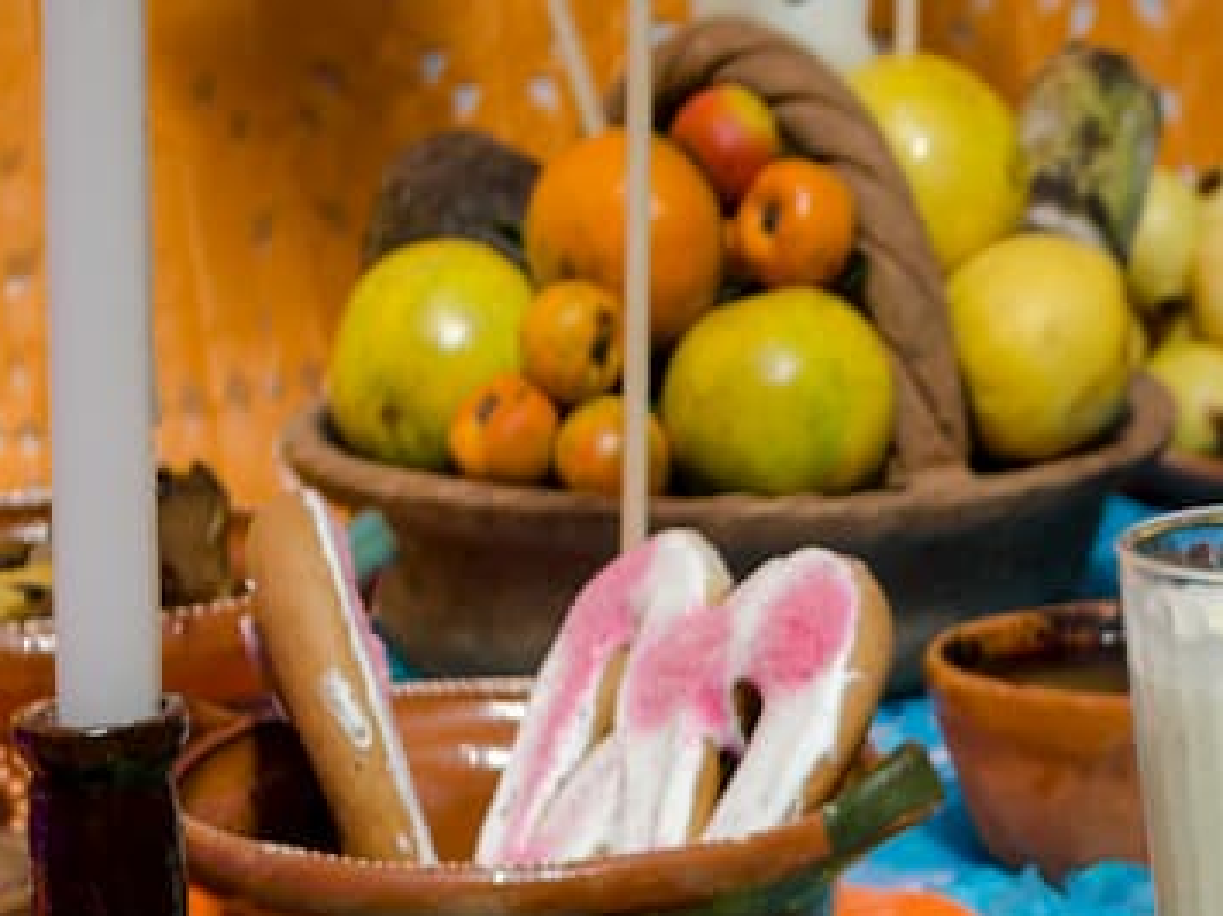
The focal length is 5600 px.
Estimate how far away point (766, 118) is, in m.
1.82
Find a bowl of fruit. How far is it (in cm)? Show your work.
Location: (756, 363)
Edges: (280, 445), (1121, 287)
Size in pixels = sqrt((1121 - 280)^2 + (445 - 287)^2) = 856 px
Actual size ≈ 27.8 cm
Depth = focal length * actual size / size in pixels = 5600 * 27.8 / 856 = 181.9 cm
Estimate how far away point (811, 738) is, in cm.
144.9
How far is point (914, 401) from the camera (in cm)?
183.8
